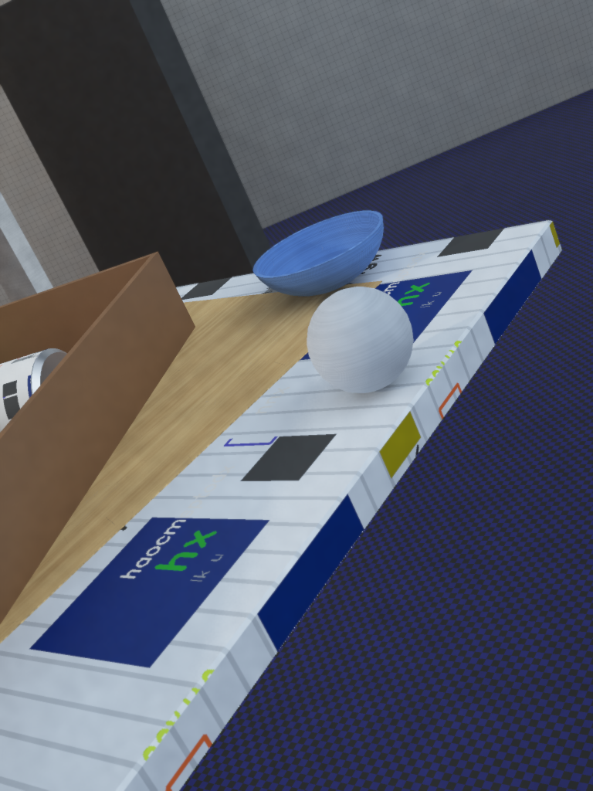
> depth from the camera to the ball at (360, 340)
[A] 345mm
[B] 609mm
[B] 609mm
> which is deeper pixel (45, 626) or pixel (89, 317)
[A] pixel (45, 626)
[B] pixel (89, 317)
[B] pixel (89, 317)
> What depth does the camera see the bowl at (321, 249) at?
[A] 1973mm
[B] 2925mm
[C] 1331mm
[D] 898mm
[D] 898mm
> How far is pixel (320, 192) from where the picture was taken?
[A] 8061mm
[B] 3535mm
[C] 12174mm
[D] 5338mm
[B] 3535mm
